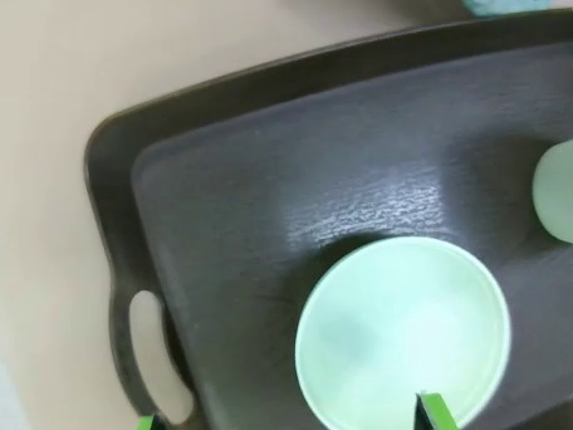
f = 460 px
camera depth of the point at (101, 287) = 0.255 metres
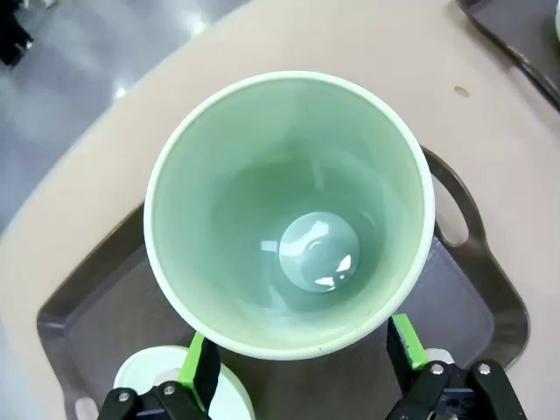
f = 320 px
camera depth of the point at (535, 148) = 0.251 metres
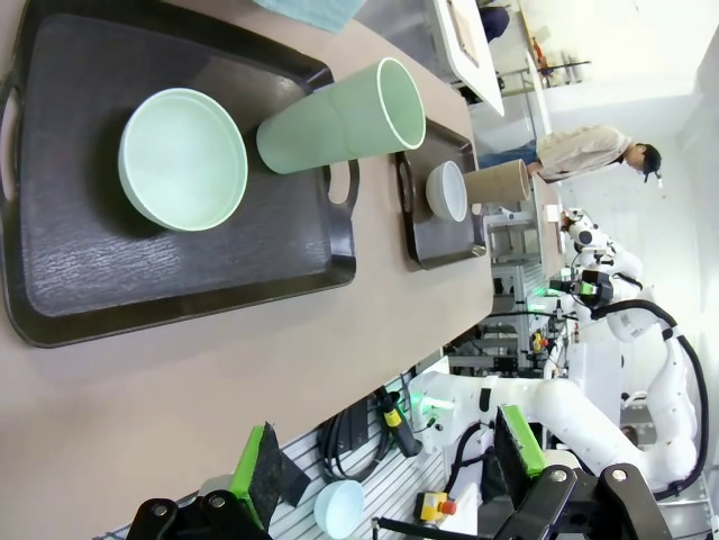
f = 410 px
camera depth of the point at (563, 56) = 3.332 metres
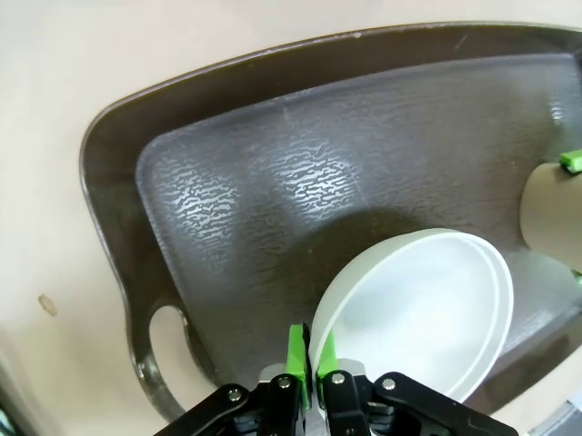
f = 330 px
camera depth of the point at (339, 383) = 0.090 metres
